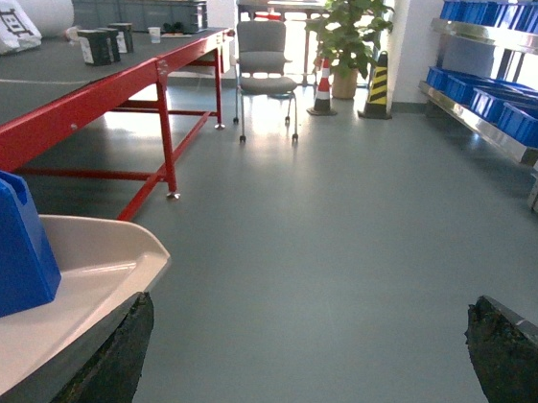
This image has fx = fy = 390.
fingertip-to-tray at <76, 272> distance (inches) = 9.9
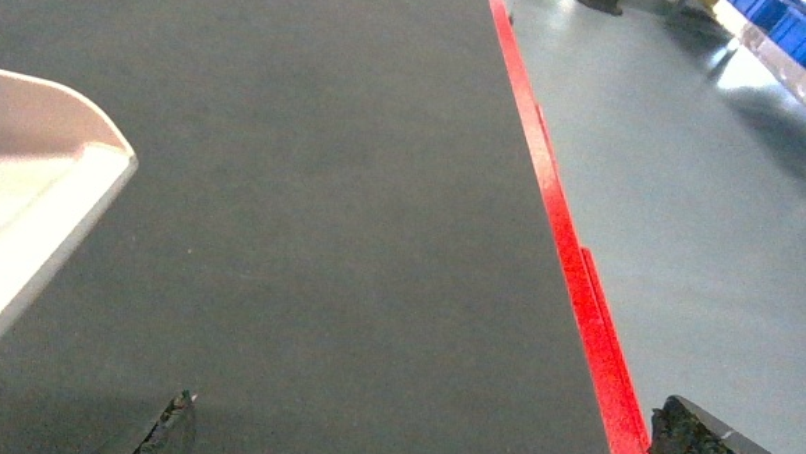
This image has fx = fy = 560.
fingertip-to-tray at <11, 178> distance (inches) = 8.6
